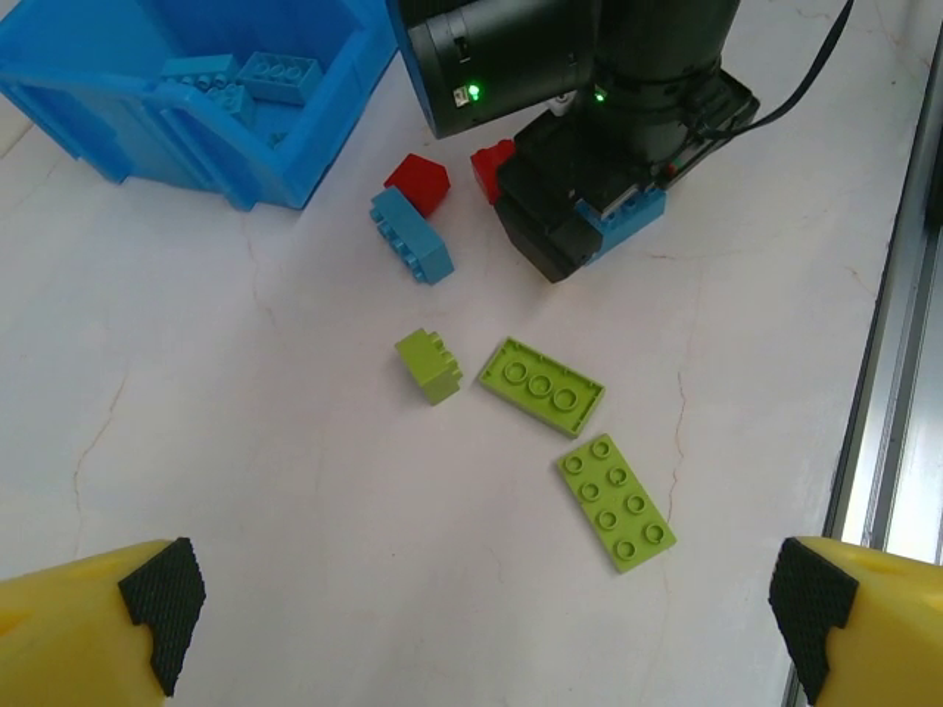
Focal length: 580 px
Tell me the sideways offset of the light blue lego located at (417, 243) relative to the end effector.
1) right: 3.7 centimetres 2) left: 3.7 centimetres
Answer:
2
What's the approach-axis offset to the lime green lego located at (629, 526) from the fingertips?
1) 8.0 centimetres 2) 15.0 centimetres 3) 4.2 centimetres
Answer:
2
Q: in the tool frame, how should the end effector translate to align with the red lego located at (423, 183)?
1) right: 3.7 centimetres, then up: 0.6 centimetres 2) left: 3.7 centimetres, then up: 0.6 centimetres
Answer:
2
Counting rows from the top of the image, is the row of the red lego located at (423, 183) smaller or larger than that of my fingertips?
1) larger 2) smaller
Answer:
2
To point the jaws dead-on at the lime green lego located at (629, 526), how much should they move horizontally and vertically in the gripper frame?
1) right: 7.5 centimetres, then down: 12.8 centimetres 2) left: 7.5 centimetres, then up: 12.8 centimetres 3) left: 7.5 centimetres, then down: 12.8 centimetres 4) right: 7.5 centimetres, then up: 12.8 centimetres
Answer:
1
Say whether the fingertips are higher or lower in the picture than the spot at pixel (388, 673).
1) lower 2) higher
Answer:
2
